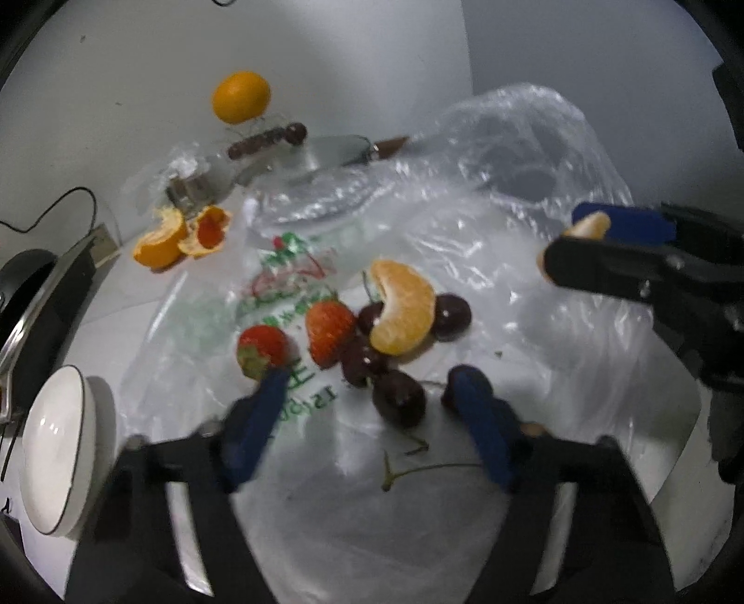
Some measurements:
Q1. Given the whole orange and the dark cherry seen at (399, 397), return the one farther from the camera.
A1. The whole orange

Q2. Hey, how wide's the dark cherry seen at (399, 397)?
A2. 27mm

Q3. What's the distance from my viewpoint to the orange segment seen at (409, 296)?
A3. 153mm

